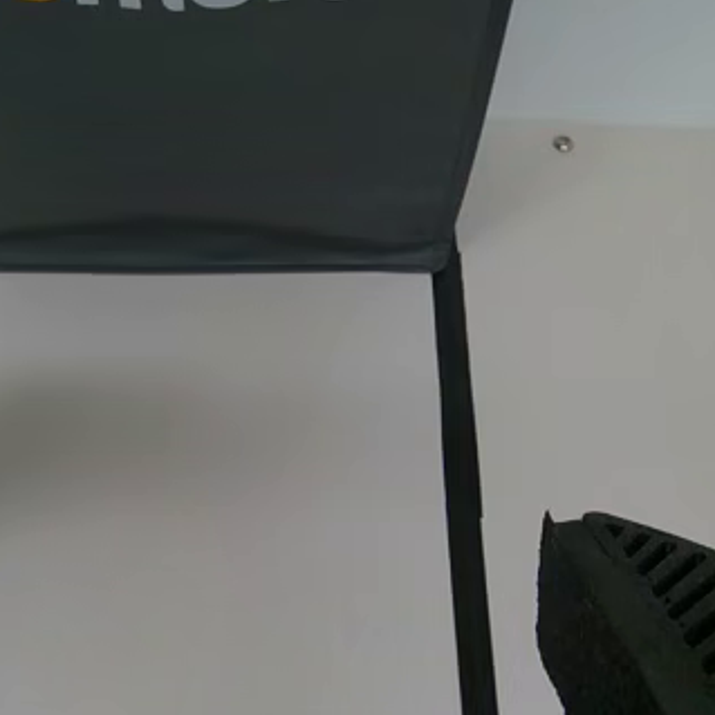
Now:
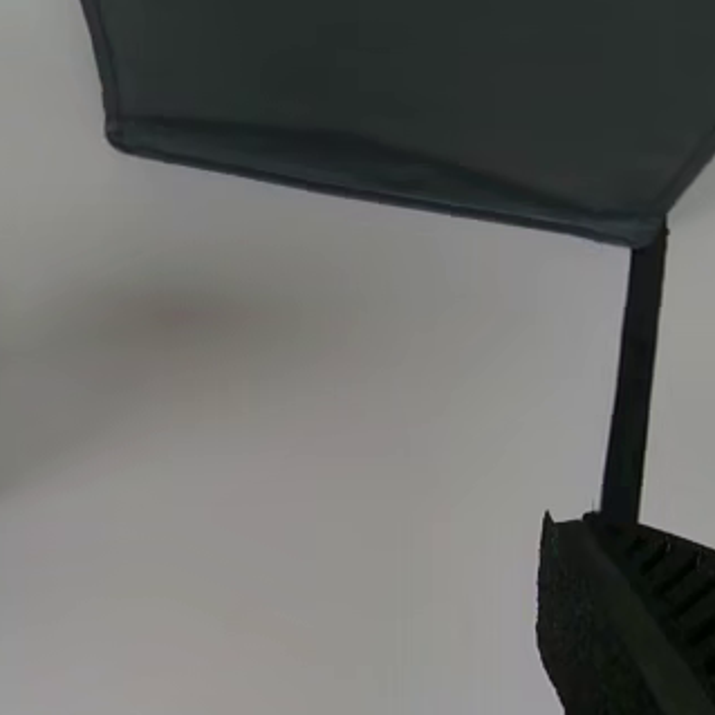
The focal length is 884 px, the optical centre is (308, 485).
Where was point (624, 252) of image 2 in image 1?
[425, 278]
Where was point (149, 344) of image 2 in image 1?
[18, 427]
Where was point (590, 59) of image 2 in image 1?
[339, 116]
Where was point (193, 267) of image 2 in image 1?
[49, 356]
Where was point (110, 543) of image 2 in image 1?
[7, 607]
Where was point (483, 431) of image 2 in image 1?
[330, 448]
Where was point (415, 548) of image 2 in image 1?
[287, 559]
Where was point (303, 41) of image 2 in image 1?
[102, 143]
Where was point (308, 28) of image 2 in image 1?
[102, 131]
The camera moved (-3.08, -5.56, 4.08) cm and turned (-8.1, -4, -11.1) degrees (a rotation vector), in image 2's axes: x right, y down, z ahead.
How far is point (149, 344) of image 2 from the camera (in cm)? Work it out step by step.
Same point in image 1: (18, 427)
Lens distortion: small
Without the rotation = (18, 427) rotated by (8.1, 4, 11.1) degrees = (107, 253)
Parallax in y = 253 - 344 = -91 px
Pixels from centre = 253 - 485 = -232 px
Depth = (focal length · move down - pixels from centre · move ahead) / parallax = (884 · (-5.56) - (-232) · 4.08) / (-91) = (-4915.04 - (-946.56)) / (-91) = -3968.48 / (-91) = 43.6 cm
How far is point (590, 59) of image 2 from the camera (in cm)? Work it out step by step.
Same point in image 1: (339, 116)
Lens distortion: small
Without the rotation = (339, 116) rotated by (8.1, 4, 11.1) degrees = (494, -23)
Parallax in x = 494 - 590 = -96 px
Pixels from centre = 494 - 308 = 186 px
Depth = (focal length · move right - pixels from centre · move ahead) / parallax = (884 · (-3.08) - 186 · 4.08) / (-96) = (-2722.72 - 758.88) / (-96) = -3481.6 / (-96) = 36.3 cm
